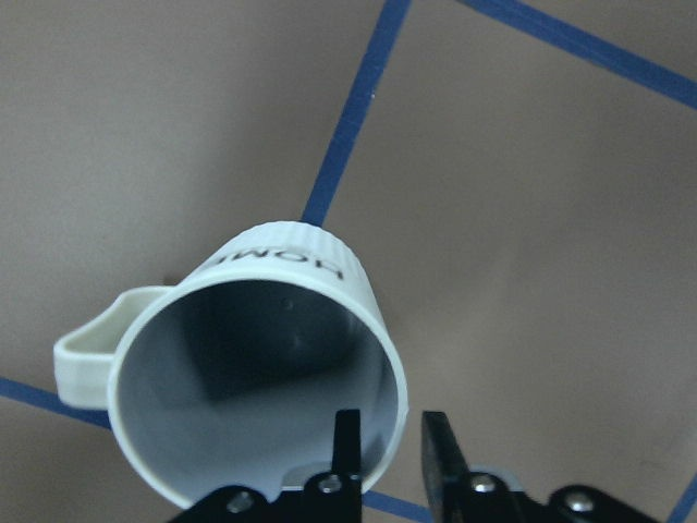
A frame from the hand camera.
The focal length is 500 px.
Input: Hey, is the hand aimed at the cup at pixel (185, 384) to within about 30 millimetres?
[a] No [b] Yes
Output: [a] No
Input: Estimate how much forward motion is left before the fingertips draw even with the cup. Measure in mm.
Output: 27 millimetres
